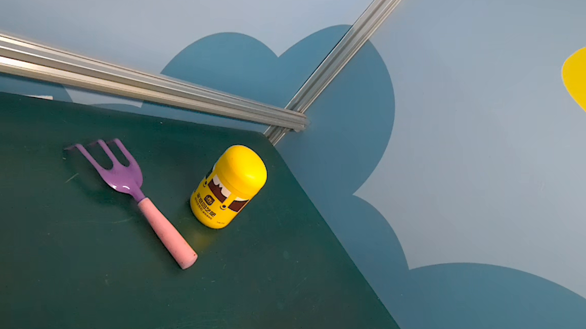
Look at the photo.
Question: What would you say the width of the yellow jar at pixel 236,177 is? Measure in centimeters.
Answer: I'd put it at 6.4 cm.

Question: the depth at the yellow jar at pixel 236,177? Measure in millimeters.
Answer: Looks like 458 mm.

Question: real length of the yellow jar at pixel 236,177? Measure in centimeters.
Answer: Approximately 12.2 cm.

